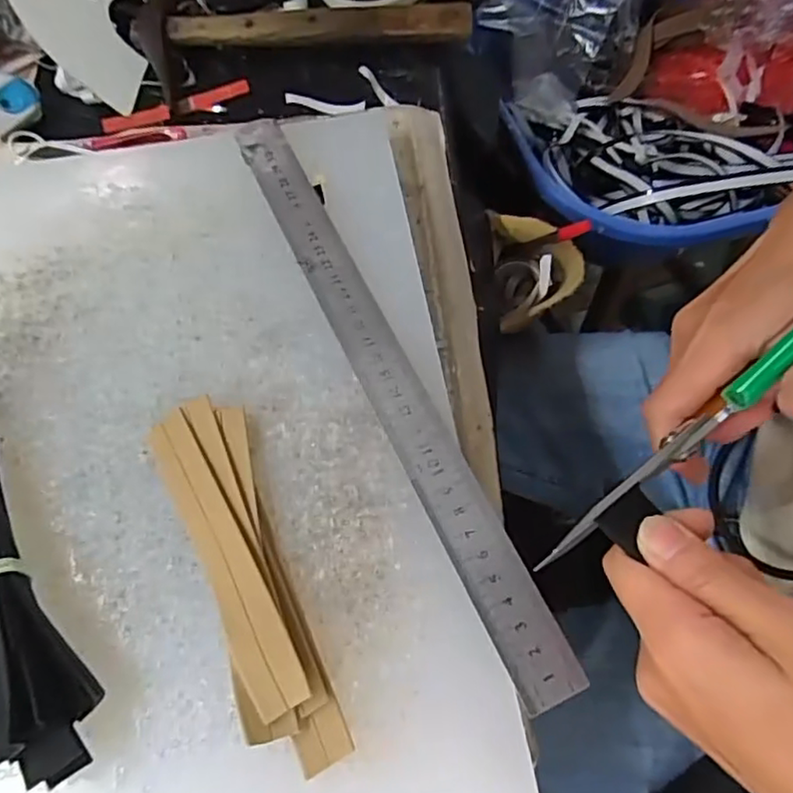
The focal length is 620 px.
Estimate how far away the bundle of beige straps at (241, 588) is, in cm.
24.6
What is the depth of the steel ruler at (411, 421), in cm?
29.2
